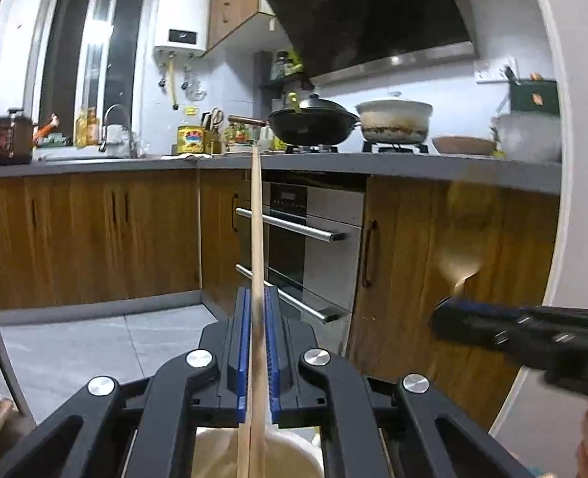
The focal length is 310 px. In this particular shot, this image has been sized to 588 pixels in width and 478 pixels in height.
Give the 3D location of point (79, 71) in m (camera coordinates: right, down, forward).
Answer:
(-1.377, -1.102, 1.486)

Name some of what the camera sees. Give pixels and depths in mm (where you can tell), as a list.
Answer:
- cream holder (309, 473): 113 mm
- oven (303, 244)
- wooden chopstick (253, 219)
- blurred fork (460, 259): 498 mm

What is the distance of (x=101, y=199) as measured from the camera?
1.230 meters

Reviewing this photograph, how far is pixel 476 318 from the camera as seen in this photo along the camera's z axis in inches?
4.90

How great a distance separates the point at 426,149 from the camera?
881 mm

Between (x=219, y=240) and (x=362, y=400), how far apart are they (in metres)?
1.342

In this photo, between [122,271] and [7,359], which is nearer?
[7,359]

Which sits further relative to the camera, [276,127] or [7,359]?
[276,127]

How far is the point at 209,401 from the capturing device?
0.229 ft

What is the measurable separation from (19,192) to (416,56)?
5.751 feet

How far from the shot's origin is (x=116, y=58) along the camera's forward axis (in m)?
1.616

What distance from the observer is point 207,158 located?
1.337 m

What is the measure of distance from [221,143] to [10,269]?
1410mm

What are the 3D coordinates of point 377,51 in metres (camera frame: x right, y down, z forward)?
(0.363, -0.746, 1.083)

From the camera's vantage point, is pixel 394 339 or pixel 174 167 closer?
pixel 394 339

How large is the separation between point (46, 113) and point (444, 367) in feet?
7.599

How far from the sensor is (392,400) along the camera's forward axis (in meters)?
0.074

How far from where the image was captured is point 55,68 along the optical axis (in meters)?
1.373
